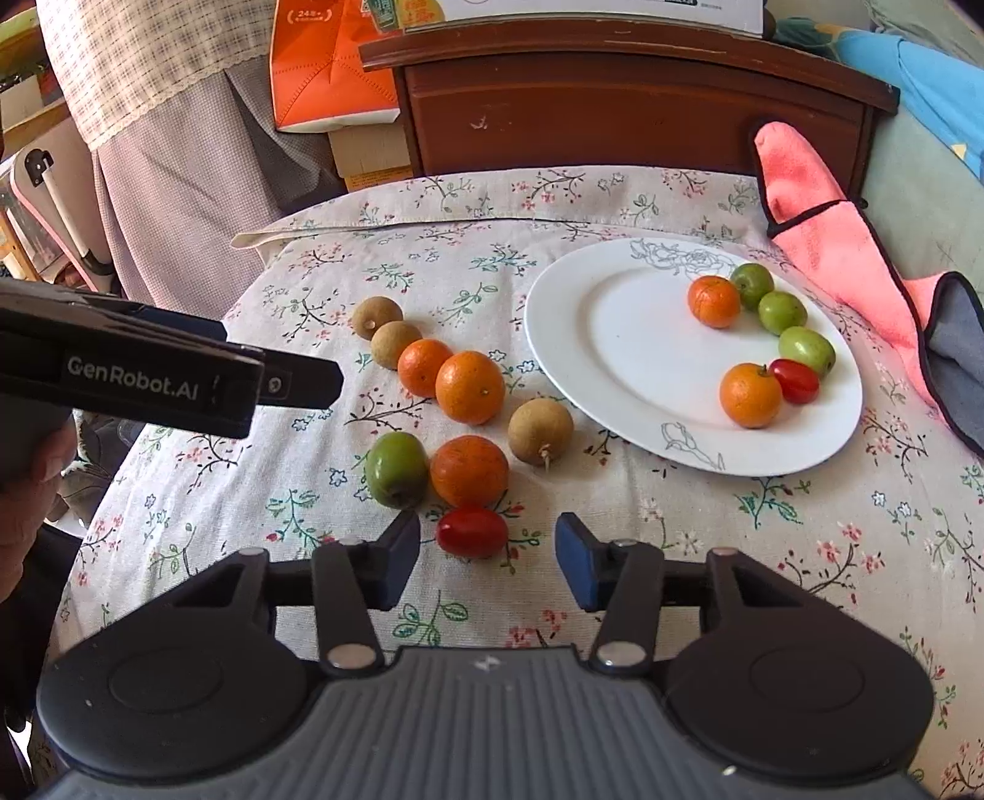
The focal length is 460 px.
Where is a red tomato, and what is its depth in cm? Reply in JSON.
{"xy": [466, 532], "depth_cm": 16.5}
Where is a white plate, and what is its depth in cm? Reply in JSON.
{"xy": [613, 332], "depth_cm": 25.0}
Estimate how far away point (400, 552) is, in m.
0.10
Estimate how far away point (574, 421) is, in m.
0.22
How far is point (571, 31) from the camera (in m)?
0.26
